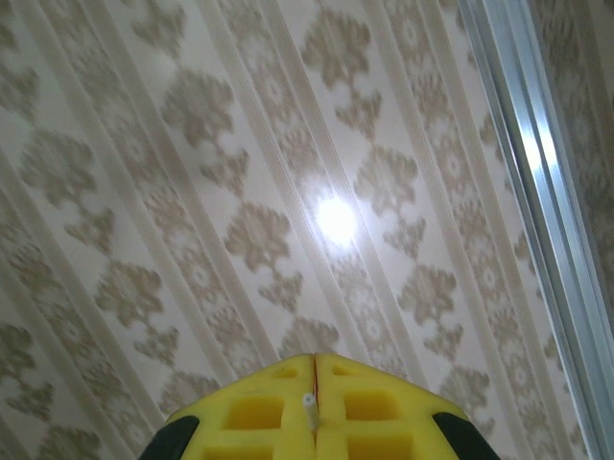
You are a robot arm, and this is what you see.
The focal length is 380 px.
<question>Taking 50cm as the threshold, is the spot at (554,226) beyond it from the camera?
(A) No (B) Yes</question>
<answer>A</answer>
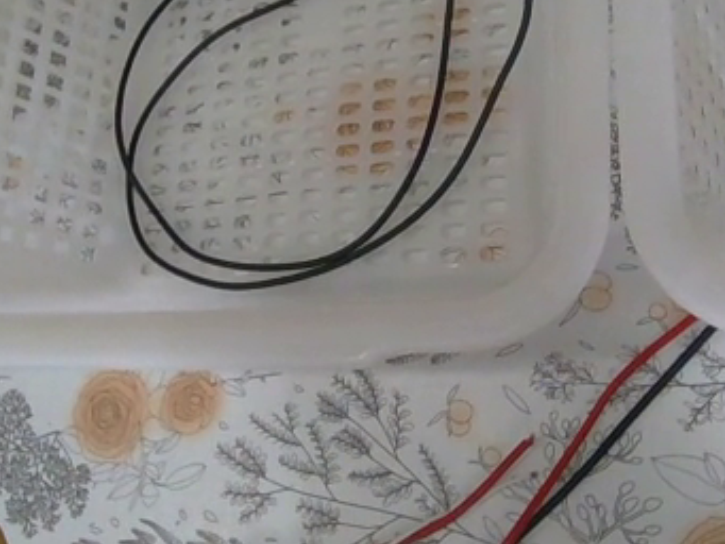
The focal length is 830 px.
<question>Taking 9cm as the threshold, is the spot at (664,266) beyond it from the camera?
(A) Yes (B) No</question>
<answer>A</answer>
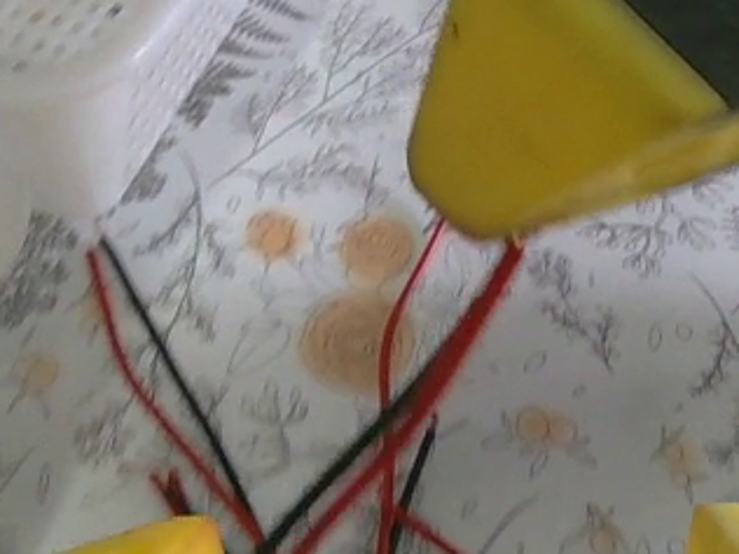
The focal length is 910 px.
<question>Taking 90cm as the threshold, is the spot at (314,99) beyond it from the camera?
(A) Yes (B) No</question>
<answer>B</answer>
